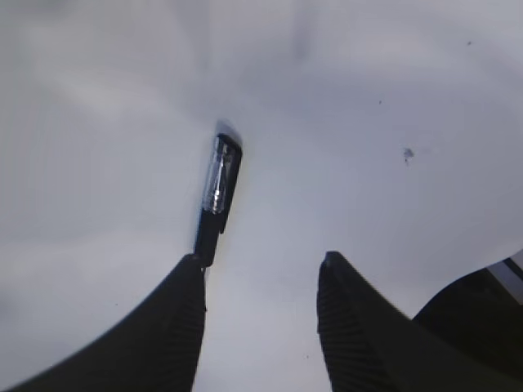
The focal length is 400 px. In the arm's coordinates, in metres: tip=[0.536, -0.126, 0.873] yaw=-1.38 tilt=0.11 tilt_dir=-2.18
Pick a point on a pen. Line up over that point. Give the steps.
Pen: pixel (224, 167)
Where the gripper would land: (244, 159)
Error right in the image ~ -0.010 m
Error up in the image ~ -0.002 m
Image right, in the arm's axes = (cos(yaw), sin(yaw)) = (cos(-1.38), sin(-1.38)) = (0.190, -0.982)
Image up, in the arm's axes = (-sin(yaw), cos(yaw)) = (0.982, 0.190)
Move = error right * image right + error up * image up = -0.010 * (0.190, -0.982) + (-0.002) * (0.982, 0.190) = (-0.004, 0.009) m
New position = tip + move = (0.536, -0.126) + (-0.004, 0.009) = (0.532, -0.117) m
Length of the move = sqrt((-0.004)**2 + 0.009**2) = 0.010 m
Lined up before the move (within 0.02 m)? 0.010 < 0.02, so yes
